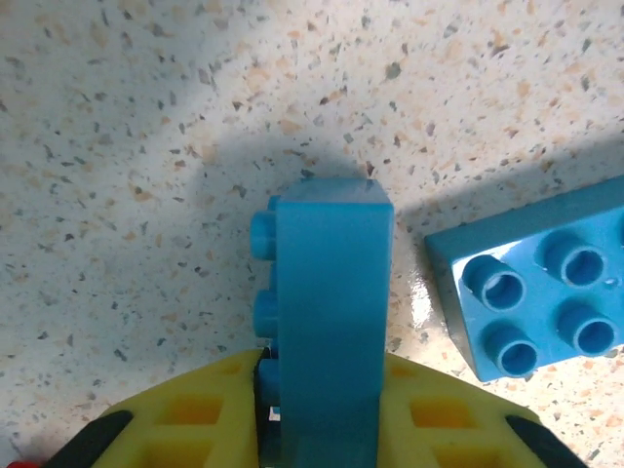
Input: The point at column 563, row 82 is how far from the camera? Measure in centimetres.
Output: about 8.7 cm
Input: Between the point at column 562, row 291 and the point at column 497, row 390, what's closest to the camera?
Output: the point at column 562, row 291
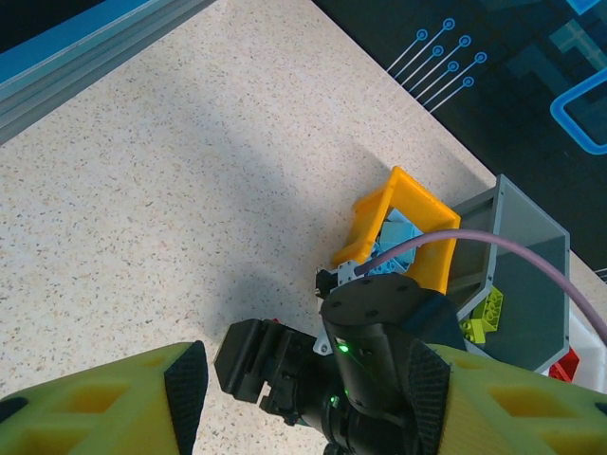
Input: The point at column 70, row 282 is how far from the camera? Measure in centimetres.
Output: about 32.6 cm
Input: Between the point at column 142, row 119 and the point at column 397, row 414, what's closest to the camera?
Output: the point at column 397, row 414
